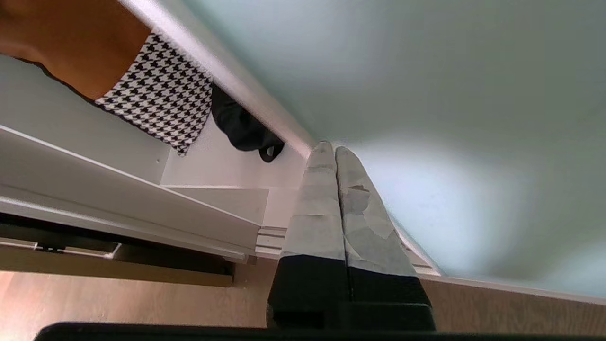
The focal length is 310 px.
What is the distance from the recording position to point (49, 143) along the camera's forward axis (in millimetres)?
550

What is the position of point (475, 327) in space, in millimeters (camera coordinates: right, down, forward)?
(444, 404, 788)

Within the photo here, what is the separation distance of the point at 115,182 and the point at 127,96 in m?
0.20

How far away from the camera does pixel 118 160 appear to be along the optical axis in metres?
0.65

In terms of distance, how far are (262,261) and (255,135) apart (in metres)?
0.69

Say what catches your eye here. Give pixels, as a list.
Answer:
- sliding door [425,94]

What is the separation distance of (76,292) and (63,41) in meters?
1.62

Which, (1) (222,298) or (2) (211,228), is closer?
(2) (211,228)

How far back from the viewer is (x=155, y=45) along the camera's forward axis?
57.7 centimetres

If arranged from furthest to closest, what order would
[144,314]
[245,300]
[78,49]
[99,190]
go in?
[144,314], [245,300], [99,190], [78,49]

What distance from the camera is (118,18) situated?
1.729ft

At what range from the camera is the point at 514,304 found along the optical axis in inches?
30.26

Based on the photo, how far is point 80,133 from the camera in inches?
23.21

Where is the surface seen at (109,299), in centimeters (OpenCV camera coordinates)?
(-93.8, 60.4, 143.2)

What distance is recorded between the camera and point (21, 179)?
522 millimetres

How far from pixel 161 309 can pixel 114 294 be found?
36.2 centimetres

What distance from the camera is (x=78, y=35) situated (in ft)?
1.63
